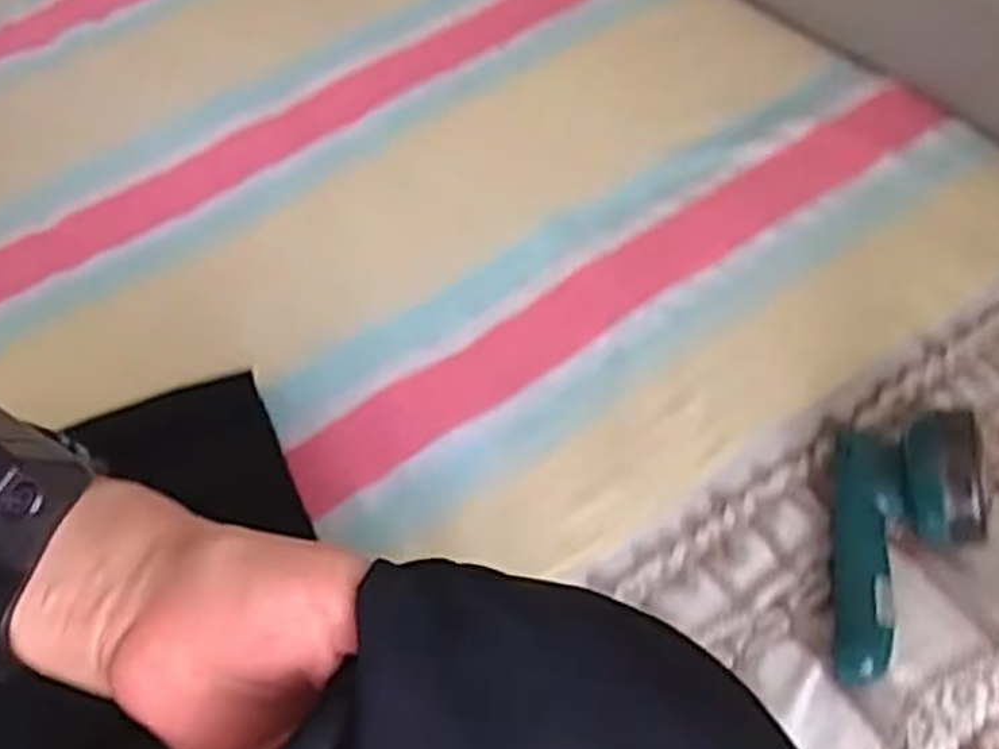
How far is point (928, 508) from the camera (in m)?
0.502
